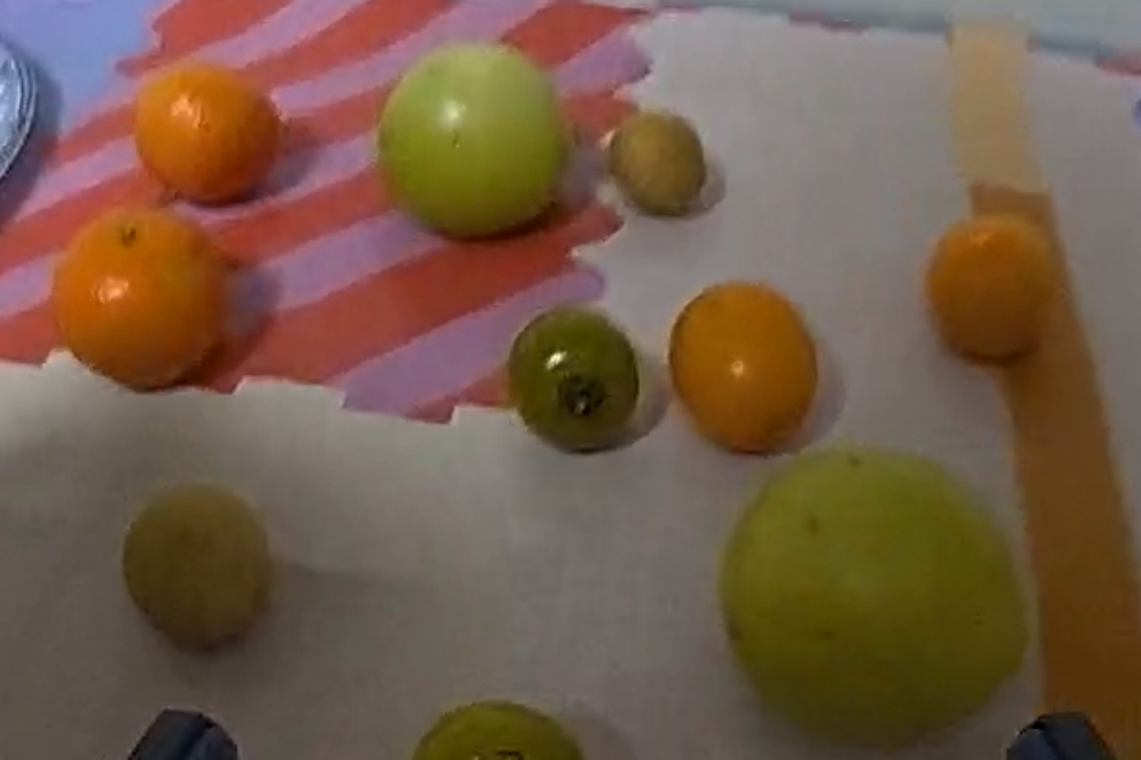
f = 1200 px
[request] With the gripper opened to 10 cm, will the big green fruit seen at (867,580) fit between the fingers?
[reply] yes
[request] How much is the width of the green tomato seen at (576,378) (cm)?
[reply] About 2.7 cm across.
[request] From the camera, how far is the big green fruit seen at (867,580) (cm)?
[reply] 17.8 cm.
